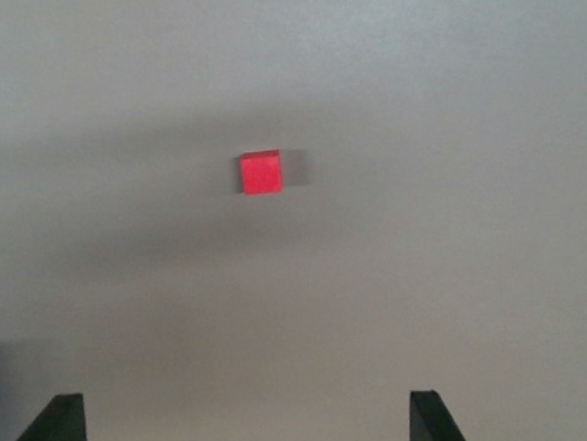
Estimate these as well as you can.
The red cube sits 14 inches from the gripper's fingertips.
